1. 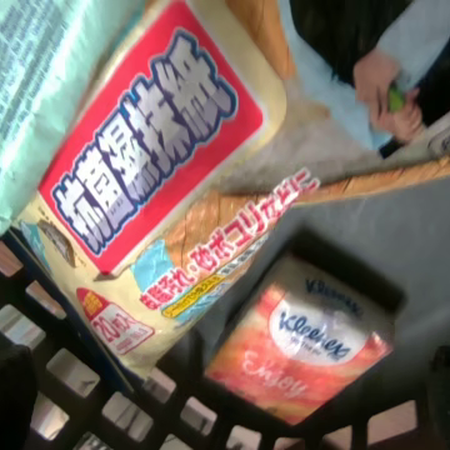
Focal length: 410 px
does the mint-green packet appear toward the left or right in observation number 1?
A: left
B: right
A
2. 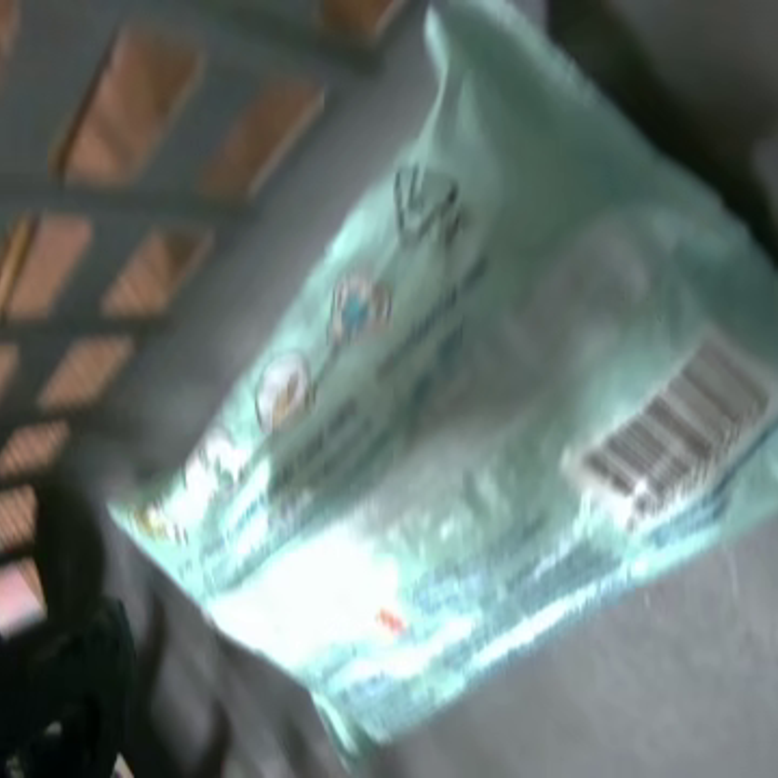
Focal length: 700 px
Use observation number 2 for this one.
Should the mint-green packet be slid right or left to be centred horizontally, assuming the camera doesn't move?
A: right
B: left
B
